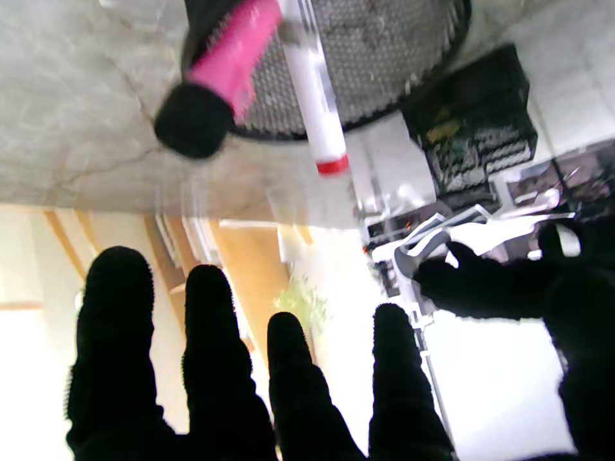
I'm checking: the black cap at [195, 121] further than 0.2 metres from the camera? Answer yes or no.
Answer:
No.
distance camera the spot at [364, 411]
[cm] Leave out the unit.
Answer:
68.3
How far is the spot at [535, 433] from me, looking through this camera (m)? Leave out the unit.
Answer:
1.879
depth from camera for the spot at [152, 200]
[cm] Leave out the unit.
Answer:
43.7
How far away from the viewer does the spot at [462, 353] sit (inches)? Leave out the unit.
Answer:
84.1
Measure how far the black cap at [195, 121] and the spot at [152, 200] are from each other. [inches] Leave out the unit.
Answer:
15.2
